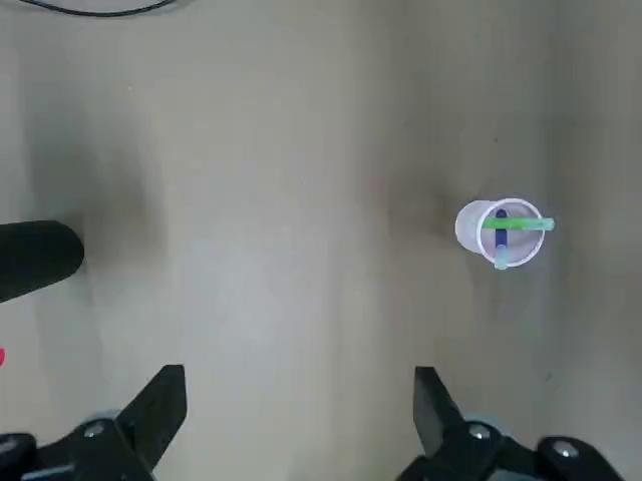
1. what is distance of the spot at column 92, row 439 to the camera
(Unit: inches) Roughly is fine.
Estimated at 4 inches.
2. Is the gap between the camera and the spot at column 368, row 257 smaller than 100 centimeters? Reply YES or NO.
YES
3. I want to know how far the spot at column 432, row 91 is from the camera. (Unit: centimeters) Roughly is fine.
The spot at column 432, row 91 sits about 57 centimeters away.
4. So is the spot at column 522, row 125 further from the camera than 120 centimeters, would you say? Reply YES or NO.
NO
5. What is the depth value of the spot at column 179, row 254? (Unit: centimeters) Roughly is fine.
The spot at column 179, row 254 sits about 60 centimeters away.
